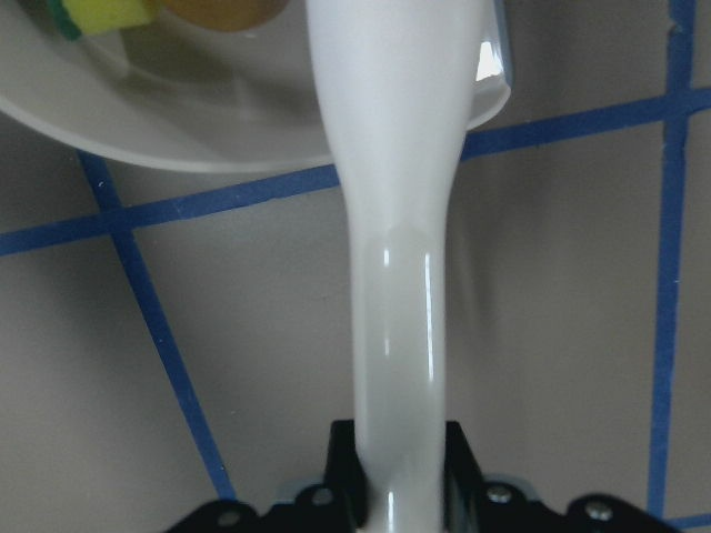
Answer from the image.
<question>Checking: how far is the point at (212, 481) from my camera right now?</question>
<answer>~29.9 cm</answer>
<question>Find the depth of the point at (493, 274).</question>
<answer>~24.9 cm</answer>
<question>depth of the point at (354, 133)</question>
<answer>~11.4 cm</answer>
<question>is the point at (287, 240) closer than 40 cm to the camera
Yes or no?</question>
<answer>yes</answer>
